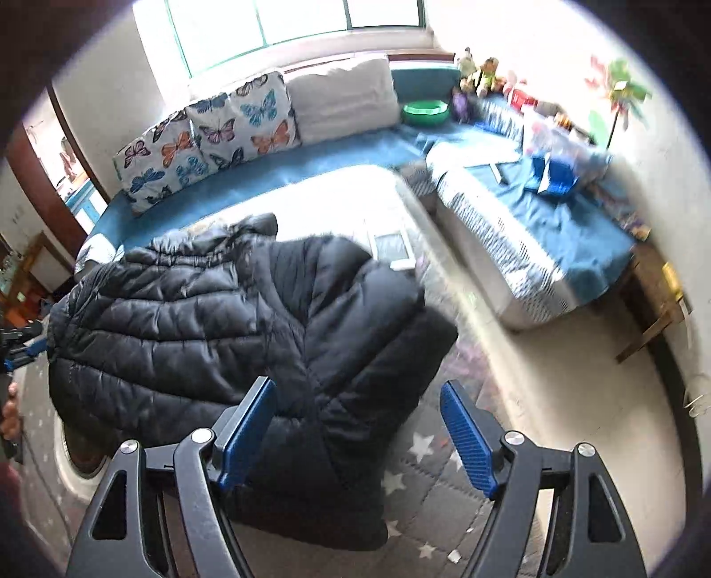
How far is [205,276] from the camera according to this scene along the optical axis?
211 millimetres

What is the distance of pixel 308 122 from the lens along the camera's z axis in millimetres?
1177

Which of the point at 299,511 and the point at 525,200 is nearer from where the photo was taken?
the point at 299,511

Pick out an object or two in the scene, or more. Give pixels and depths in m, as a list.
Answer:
- black quilted puffer jacket (186,320): 0.177 m
- blue corner sofa (310,155): 1.168 m
- green bowl (424,111): 1.132 m

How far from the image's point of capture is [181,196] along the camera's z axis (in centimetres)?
120.9

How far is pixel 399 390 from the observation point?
135 mm

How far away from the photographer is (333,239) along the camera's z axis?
7.83 inches

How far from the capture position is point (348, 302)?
0.168m

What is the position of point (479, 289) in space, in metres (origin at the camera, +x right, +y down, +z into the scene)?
(0.409, -0.052, 0.865)

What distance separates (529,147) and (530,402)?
998 mm

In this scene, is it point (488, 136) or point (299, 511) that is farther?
point (488, 136)

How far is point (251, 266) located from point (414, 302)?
12.9 centimetres

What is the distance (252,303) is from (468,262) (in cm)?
84.7

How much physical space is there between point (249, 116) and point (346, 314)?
1.435m

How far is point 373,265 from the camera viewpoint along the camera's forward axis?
0.601 ft

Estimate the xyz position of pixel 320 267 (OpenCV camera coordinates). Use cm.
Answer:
(-2.5, -2.5, 18.6)

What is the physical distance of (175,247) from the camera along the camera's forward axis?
0.817ft

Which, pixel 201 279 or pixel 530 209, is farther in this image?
pixel 530 209
